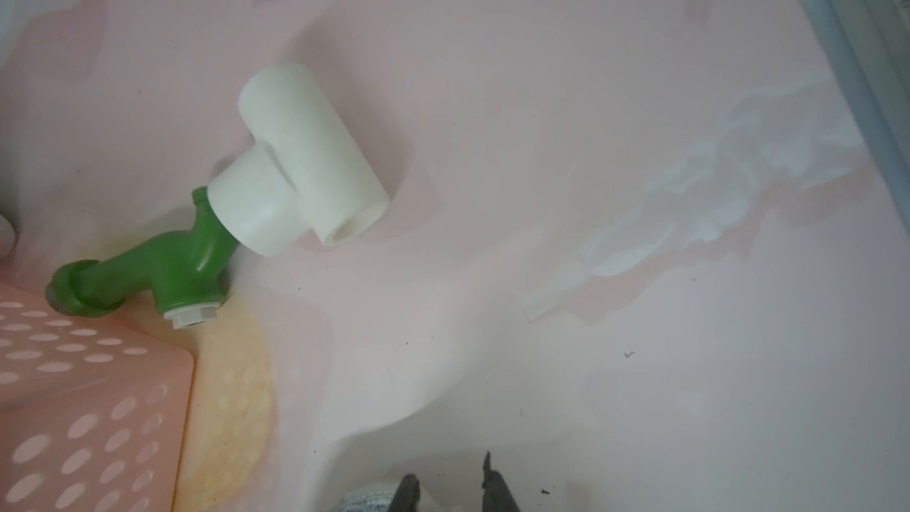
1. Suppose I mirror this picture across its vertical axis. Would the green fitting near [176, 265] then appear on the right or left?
right
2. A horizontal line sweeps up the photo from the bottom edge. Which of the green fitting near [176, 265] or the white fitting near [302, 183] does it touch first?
the green fitting
